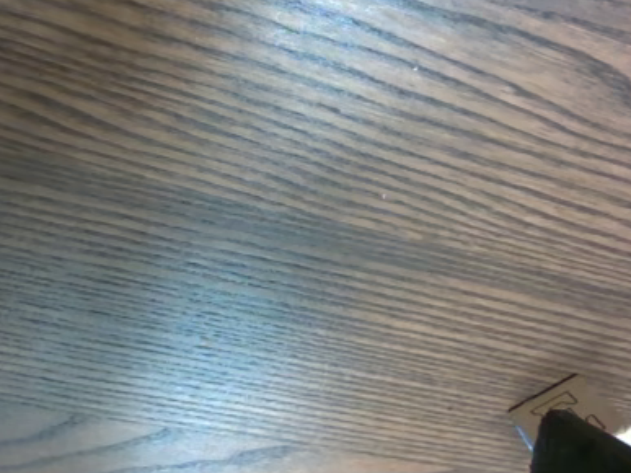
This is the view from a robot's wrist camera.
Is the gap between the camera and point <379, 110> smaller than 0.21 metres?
yep

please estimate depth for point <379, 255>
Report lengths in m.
0.178 metres

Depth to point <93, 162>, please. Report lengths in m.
0.147 metres

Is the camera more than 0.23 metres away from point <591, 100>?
nope

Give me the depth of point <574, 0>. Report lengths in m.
0.159 metres

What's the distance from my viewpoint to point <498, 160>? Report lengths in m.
0.173 metres

